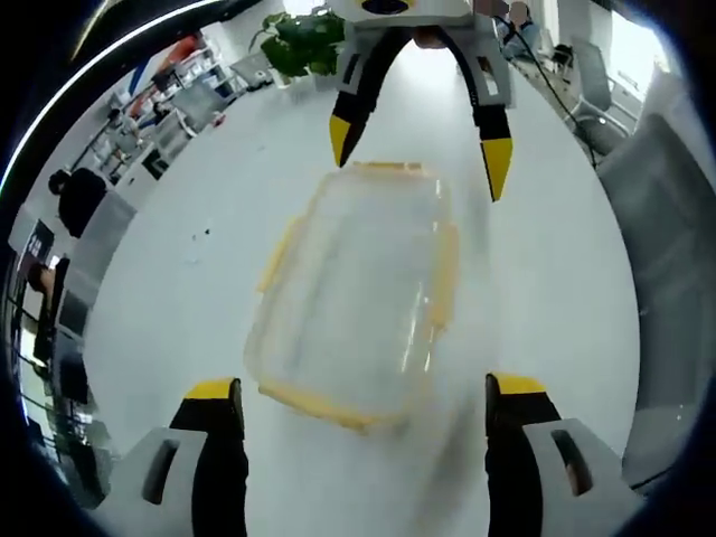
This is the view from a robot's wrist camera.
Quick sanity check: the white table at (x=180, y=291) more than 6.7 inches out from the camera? Yes
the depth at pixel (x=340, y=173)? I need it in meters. 0.291 meters, roughly.
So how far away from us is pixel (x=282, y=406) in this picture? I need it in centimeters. Looks like 17.1 centimeters.
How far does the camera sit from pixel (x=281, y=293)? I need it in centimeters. Estimated at 22.3 centimeters.
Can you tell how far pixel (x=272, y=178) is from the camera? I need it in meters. Roughly 0.325 meters from the viewpoint.
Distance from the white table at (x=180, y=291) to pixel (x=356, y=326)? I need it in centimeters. My estimate is 26.3 centimeters.
